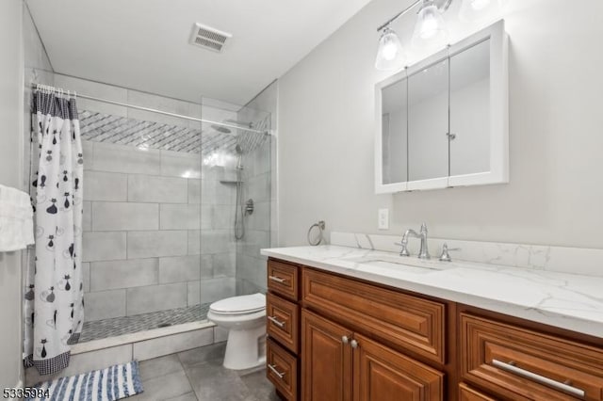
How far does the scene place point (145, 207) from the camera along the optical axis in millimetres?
3141

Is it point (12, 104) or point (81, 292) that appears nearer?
point (12, 104)

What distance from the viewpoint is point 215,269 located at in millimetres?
2809

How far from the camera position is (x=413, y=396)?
0.94 m

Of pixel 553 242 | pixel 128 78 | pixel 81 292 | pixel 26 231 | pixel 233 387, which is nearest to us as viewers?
pixel 553 242

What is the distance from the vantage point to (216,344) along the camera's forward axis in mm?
2568

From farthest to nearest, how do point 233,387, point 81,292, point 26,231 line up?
point 81,292, point 233,387, point 26,231

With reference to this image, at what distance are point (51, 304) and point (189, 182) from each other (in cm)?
173

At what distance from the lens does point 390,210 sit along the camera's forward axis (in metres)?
1.71

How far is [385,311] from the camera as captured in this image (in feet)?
3.48

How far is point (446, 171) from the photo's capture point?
141 cm

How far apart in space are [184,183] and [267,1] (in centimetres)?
216

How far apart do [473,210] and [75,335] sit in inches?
112

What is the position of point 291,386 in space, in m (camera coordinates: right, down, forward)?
(-0.05, 0.97, 1.55)

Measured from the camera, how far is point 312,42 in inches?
91.0

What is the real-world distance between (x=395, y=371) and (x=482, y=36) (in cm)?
139

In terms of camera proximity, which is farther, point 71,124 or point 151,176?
point 151,176

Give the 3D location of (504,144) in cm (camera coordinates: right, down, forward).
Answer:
(82, -23, 120)

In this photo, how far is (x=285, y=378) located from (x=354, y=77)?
1877mm

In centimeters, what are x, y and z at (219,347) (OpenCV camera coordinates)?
(-70, 125, 252)

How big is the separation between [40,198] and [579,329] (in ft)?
9.02

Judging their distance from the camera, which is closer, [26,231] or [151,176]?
[26,231]

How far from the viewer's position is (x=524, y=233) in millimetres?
1164
